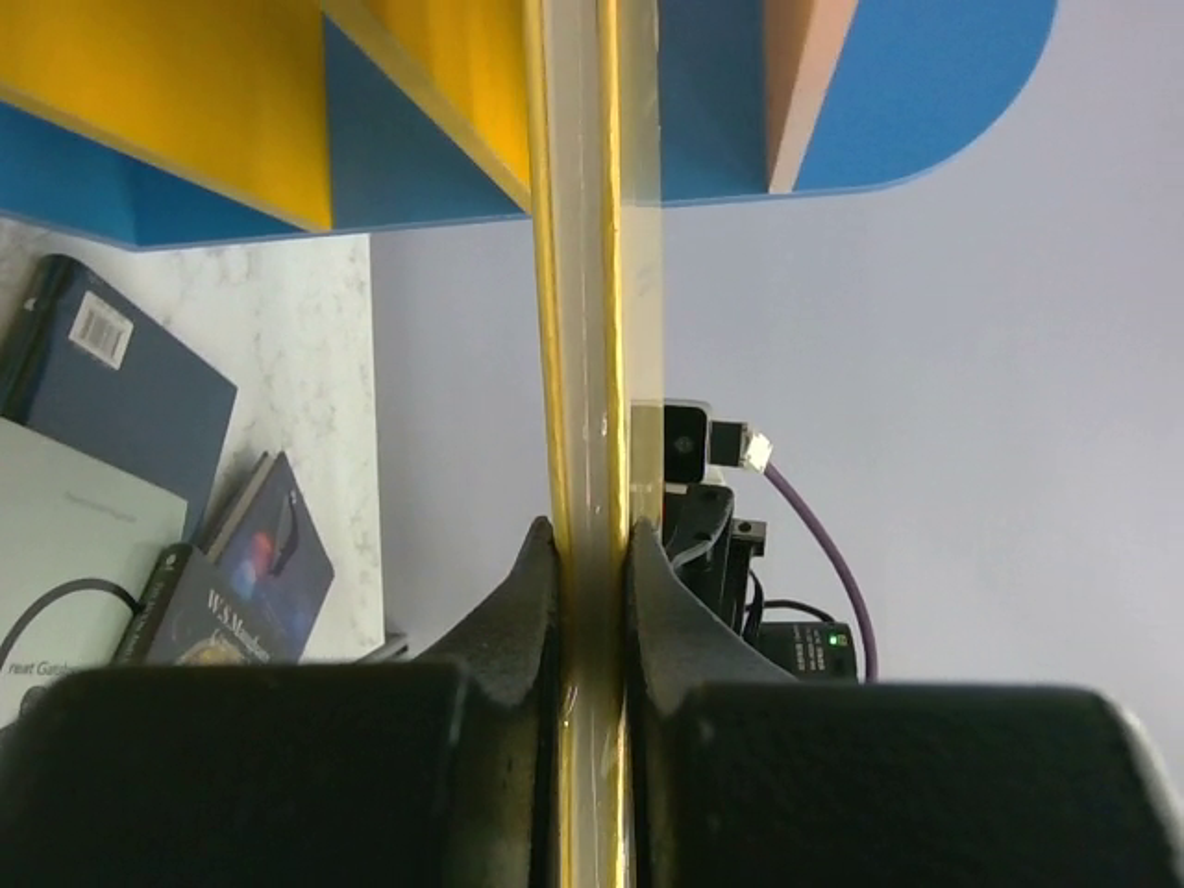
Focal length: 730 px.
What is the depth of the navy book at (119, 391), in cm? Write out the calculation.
True span ≈ 14.7 cm
Edges: (16, 322), (218, 458)
Span in the image = √((218 − 16)² + (458 − 322)²) = 244 px
Depth = focal length × true span / span in the image = 730 × 14.7 / 244 = 44.0 cm
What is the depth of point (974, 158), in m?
0.713
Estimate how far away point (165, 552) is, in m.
0.408
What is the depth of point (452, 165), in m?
0.413
